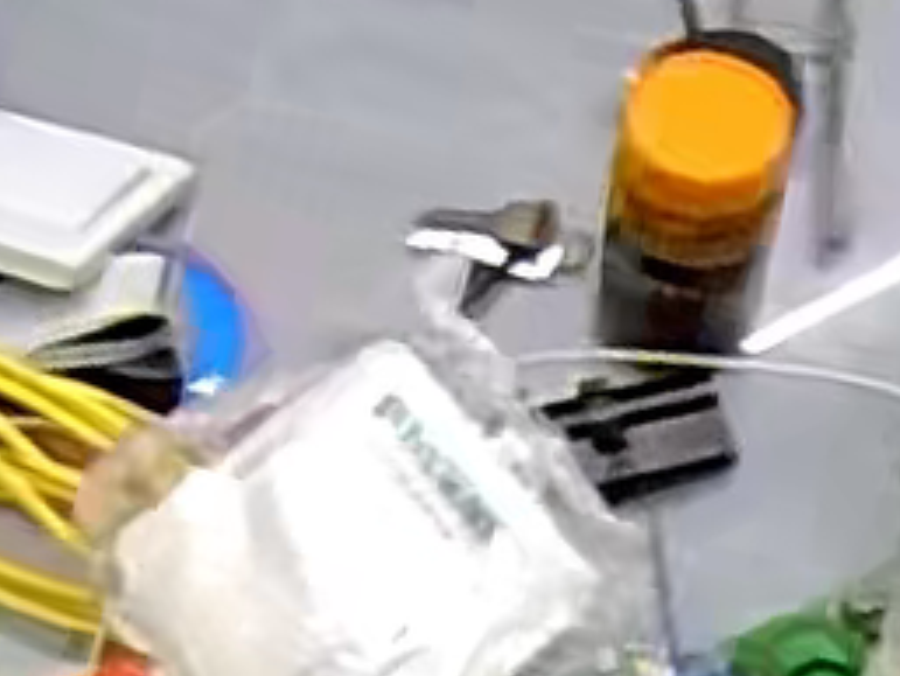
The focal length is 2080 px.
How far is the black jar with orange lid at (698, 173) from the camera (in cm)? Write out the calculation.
Edge pixels: (725, 29), (667, 353)
Actual span ≈ 8.5 cm
Span in the image = √((725 - 667)² + (353 - 29)²) = 329 px
Distance from the camera = focal length · actual span / span in the image = 2080 · 8.5 / 329 = 53.7 cm
